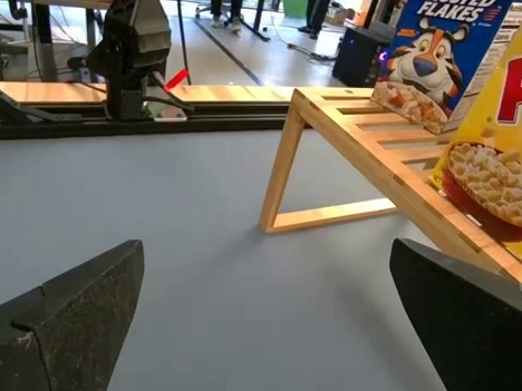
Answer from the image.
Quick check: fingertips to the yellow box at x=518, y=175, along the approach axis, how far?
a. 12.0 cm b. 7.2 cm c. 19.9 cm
b. 7.2 cm

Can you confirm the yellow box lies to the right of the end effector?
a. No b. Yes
b. Yes

